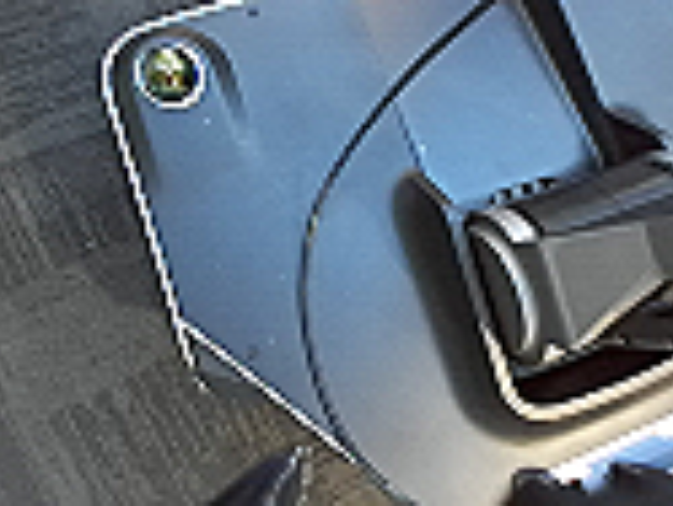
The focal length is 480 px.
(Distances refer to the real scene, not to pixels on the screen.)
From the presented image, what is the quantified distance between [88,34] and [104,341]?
1.368ft

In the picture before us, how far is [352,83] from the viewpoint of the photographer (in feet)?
1.360

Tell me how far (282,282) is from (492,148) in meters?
0.227

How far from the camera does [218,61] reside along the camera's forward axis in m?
0.394

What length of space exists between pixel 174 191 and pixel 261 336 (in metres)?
0.133

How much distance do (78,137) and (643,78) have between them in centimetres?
68.0

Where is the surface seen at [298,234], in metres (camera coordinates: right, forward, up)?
(-0.031, 0.403, 0.015)

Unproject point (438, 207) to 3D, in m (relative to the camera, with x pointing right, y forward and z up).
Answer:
(0.088, 0.411, 0.039)

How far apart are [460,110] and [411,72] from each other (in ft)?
0.181

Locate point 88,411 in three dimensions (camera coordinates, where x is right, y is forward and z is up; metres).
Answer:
(-0.335, 0.667, -0.216)

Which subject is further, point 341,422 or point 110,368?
point 110,368

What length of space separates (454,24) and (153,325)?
534mm

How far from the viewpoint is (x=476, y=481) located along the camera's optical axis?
0.397 meters

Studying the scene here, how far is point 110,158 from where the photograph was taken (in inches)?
26.77

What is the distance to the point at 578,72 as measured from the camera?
0.444 m

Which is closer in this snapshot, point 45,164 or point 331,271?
point 331,271

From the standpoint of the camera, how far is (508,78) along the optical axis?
1.459 ft

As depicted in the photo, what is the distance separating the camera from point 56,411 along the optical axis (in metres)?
0.662

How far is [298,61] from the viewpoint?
1.333 ft

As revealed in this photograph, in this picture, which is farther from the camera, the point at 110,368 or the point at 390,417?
the point at 110,368

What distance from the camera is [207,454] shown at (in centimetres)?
68.1
